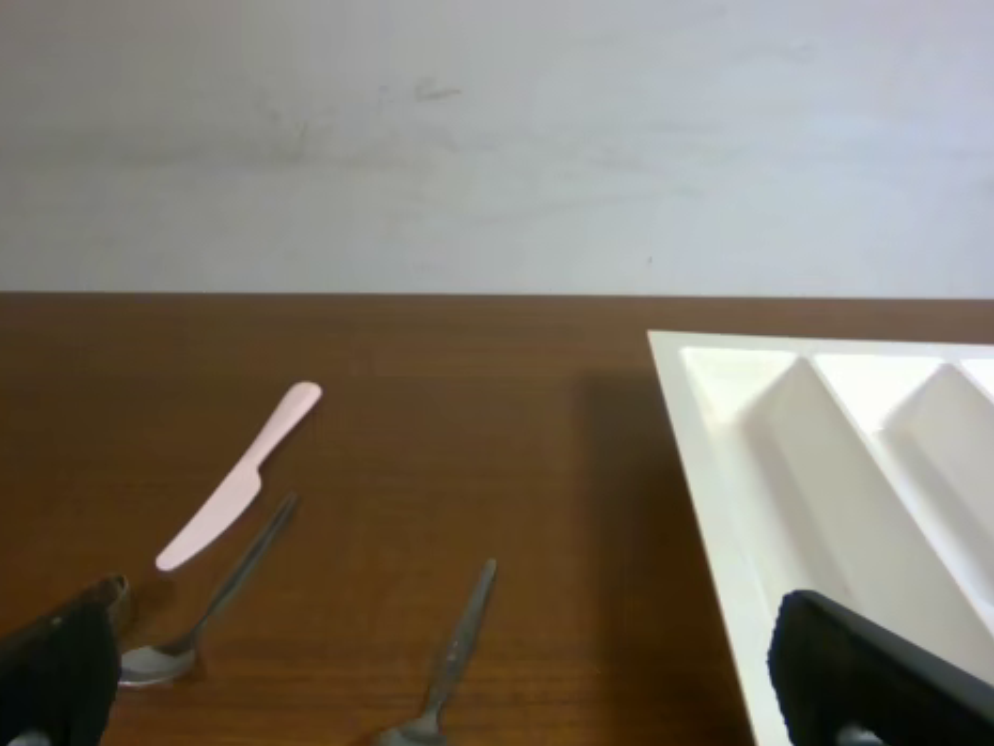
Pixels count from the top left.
Distance and direction, both horizontal and vertical, from the gripper's aim to the spoon located at [159, 663] (cm)? -> Left by 11.7 centimetres, then down by 15.2 centimetres
The pink knife sideways from the fingers: how far (cm)? -> Left by 11.5 centimetres
what's the side-to-side gap from the fingers to the utensil handle located at [302, 396]
(in cm) -> Left by 9.8 centimetres
How far in the gripper's pointing direction does the utensil handle located at [302, 396] lie beyond the fingertips (cm)? -> Approx. 33.8 centimetres
Determine if the end effector, advanced 31 centimetres along its pointing direction, would still be short of the spoon located at [159, 663]. -> No
